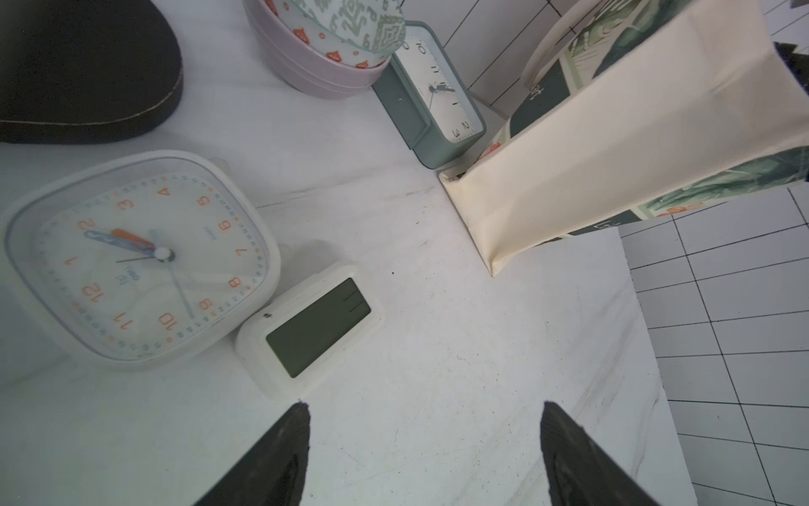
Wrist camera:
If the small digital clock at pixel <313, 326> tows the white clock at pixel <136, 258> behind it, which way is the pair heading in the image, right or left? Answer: right
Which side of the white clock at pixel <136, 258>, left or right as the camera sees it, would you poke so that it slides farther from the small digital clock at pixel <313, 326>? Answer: right
